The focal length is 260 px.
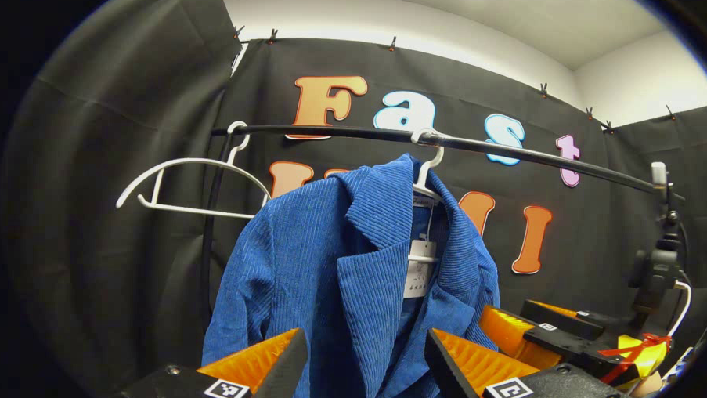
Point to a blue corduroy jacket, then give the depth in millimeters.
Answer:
(347, 293), 196 millimeters

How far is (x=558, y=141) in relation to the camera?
750 mm

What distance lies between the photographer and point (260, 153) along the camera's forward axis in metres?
0.815

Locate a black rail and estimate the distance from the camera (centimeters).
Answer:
(495, 149), 27.8 centimeters

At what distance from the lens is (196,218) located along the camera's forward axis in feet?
2.453

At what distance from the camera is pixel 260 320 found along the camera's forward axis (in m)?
0.188

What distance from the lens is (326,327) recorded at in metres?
0.219

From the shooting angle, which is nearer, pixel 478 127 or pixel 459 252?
pixel 459 252

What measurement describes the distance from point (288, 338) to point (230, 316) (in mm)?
78

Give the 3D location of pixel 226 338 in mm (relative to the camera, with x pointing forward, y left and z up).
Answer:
(161, 111, -131)

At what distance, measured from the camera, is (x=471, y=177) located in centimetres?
76.7

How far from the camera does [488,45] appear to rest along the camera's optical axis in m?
1.008

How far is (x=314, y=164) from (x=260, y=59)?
0.600m

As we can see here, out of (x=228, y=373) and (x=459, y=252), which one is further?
(x=459, y=252)

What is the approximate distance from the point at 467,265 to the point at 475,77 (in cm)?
89.9

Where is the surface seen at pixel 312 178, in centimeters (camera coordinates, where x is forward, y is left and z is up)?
(79.9, 13.2, 7.6)

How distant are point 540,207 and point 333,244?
876mm

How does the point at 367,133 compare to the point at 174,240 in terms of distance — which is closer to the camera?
the point at 367,133

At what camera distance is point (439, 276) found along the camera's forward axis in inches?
11.24
